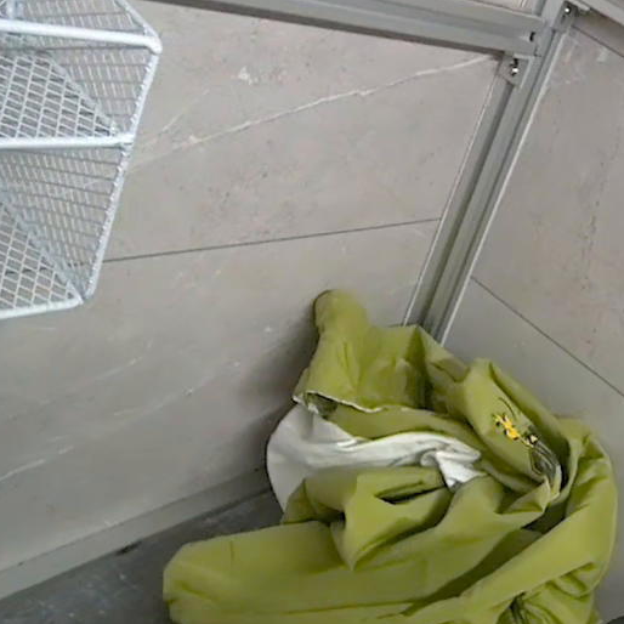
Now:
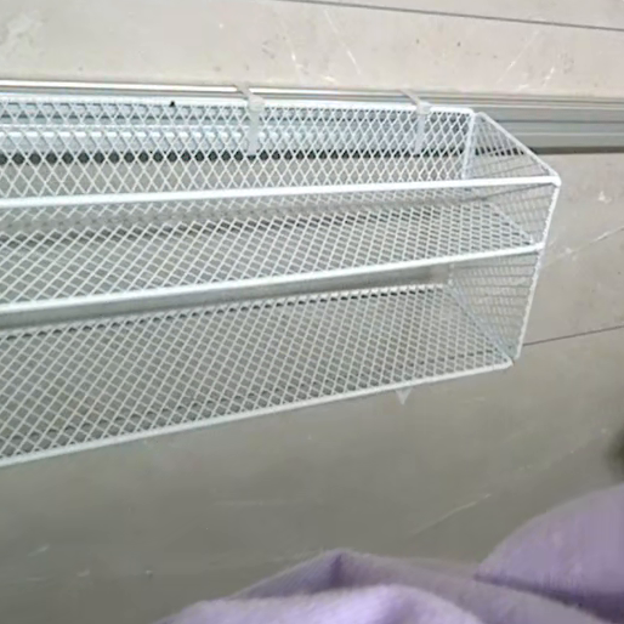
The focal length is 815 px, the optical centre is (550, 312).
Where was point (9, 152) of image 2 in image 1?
out of view
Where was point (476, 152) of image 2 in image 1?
out of view
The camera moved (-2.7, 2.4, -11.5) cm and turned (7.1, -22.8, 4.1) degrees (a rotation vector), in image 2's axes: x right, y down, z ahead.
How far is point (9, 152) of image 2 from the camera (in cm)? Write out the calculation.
Match in image 1: out of view, so can't triangulate
Estimated depth ~ 41.1 cm
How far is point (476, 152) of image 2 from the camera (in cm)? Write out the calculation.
Match in image 1: out of view, so can't triangulate
Estimated depth ~ 55.8 cm
